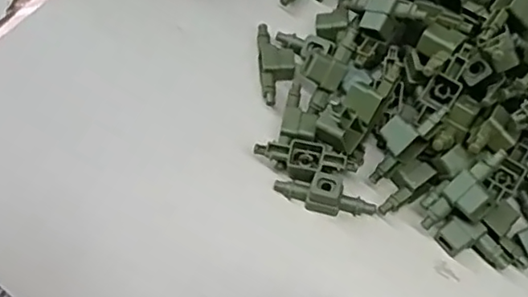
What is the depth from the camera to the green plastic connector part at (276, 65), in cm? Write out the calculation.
Opposite edges: (264, 24), (270, 106)
True size across the view ≈ 6.1 cm
Apparent size = √((270 − 264)² + (106 − 24)²) = 82 px
Focal length ≈ 590 px
Distance = focal length × true size ÷ apparent size = 590 × 6.1 ÷ 82 = 43.9 cm
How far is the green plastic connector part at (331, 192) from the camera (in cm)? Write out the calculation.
Opposite edges: (274, 183), (377, 207)
True size across the view ≈ 7.0 cm
Apparent size = √((377 − 274)² + (207 − 183)²) = 106 px
Distance = focal length × true size ÷ apparent size = 590 × 7.0 ÷ 106 = 39.0 cm
